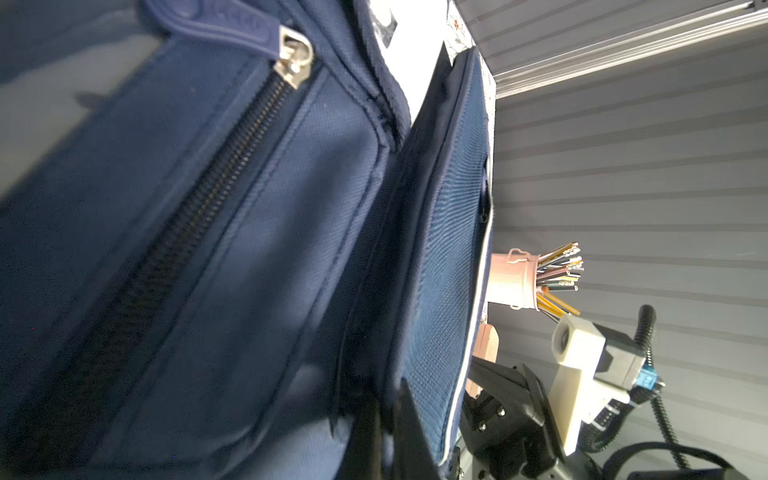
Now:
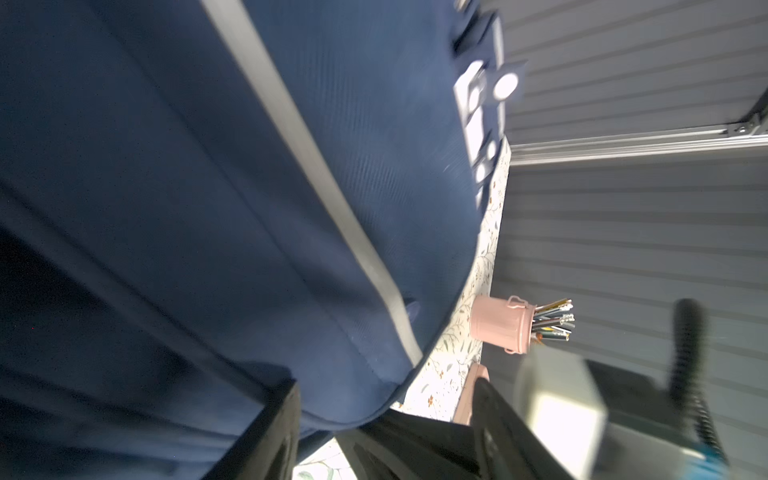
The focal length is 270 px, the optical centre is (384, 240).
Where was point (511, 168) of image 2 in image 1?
[498, 102]
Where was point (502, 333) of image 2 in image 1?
[506, 289]
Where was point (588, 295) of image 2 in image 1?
[592, 231]
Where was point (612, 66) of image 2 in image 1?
out of view
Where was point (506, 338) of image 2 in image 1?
[510, 295]
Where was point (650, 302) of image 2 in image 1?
[667, 228]
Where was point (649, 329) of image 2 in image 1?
[667, 258]
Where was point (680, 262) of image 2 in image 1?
[701, 177]
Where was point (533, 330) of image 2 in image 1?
[538, 283]
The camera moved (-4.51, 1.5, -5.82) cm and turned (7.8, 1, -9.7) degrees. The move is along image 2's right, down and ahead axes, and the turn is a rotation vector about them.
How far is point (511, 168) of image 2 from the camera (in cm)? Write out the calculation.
Match in image 1: (498, 102)
Lens distortion: small, but non-square pixels can throw off triangulation
Depth ≈ 79.3 cm
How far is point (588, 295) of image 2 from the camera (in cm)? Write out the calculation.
Match in image 1: (592, 231)
Lens distortion: small
Without the rotation = (592, 231) rotated by (-7.8, -1, 9.7) degrees = (583, 302)
Disparity in y = 302 - 295 = 7 px, too small to triangulate
Depth ≈ 61.2 cm
